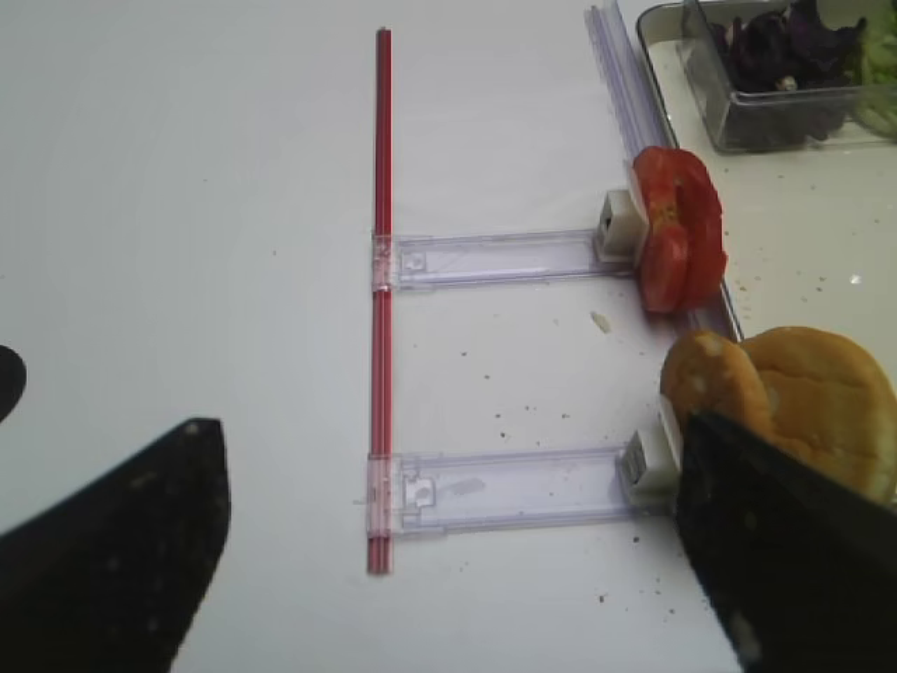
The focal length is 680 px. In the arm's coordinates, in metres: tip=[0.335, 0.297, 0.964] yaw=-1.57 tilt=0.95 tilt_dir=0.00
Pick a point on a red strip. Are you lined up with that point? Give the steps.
Red strip: pixel (381, 358)
Spot straight below the gripper: (450, 637)
Offset right in the image ≈ -0.036 m
Offset up in the image ≈ 0.138 m
Image right, in the arm's axes = (cos(yaw), sin(yaw)) = (cos(-1.57), sin(-1.57)) = (0.001, -1.000)
Image up, in the arm's axes = (-sin(yaw), cos(yaw)) = (1.000, 0.001)
Move = offset right * image right + offset up * image up = -0.036 * (0.001, -1.000) + 0.138 * (1.000, 0.001) = (0.138, 0.036) m
New position = tip + move = (0.335, 0.297) + (0.138, 0.036) = (0.473, 0.333) m
Length of the move = sqrt(0.138^2 + 0.036^2) = 0.143 m
Lined up (within 0.02 m)? 0.143 >= 0.02, so no
